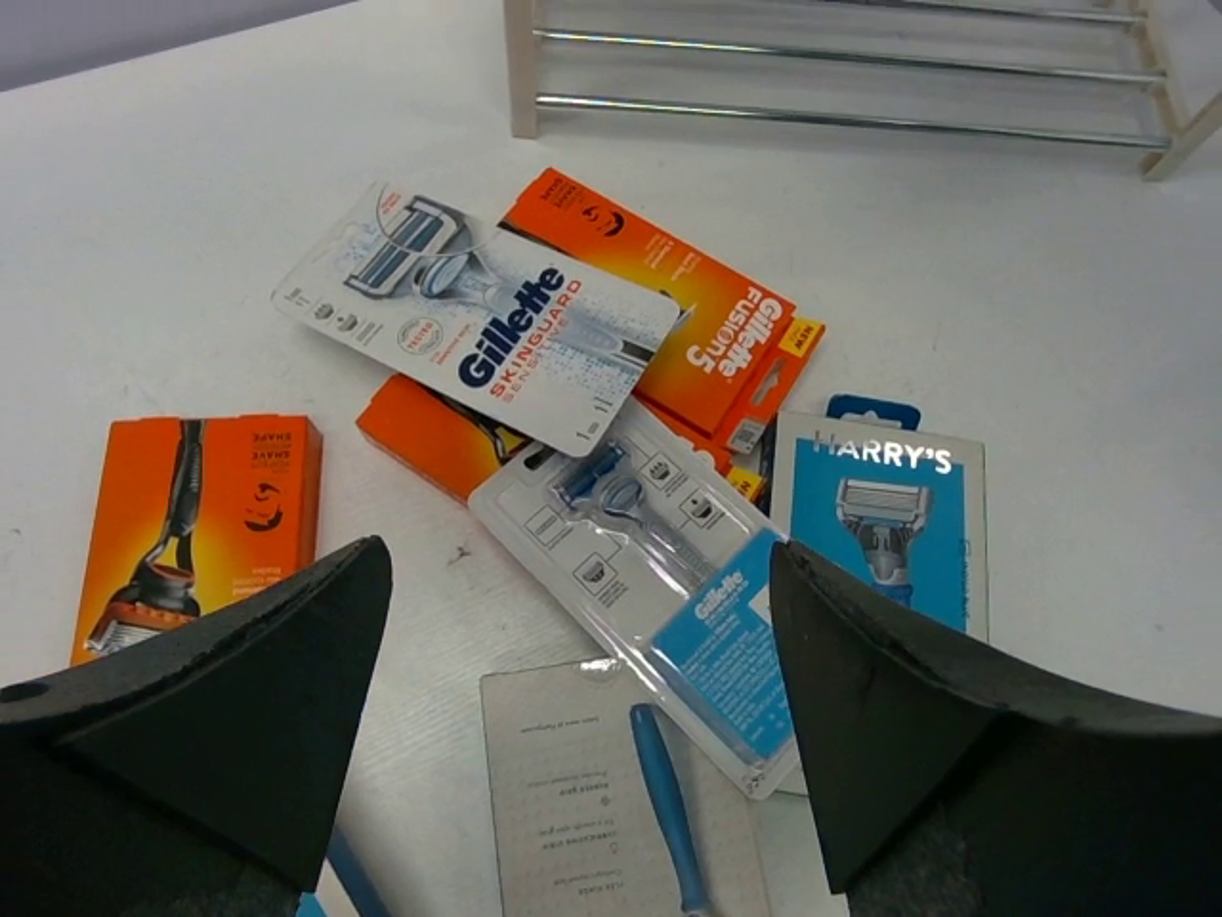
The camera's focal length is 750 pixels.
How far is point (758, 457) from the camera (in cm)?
41.7
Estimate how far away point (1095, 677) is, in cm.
39.4
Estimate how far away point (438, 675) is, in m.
0.37
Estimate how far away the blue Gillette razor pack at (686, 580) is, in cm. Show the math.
Actual size ≈ 9.9 cm
Edges: (613, 652), (757, 513)
Apparent size = sqrt((757 - 613)^2 + (652 - 513)^2) = 200 px
Distance from the camera = focal length * actual size / apparent size = 750 * 9.9 / 200 = 37.1 cm
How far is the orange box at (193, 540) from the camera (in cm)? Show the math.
Actual size ≈ 10.4 cm
Edges: (93, 533), (314, 549)
Apparent size = sqrt((314 - 93)^2 + (549 - 533)^2) = 222 px
Distance from the camera = focal length * actual size / apparent size = 750 * 10.4 / 222 = 35.1 cm
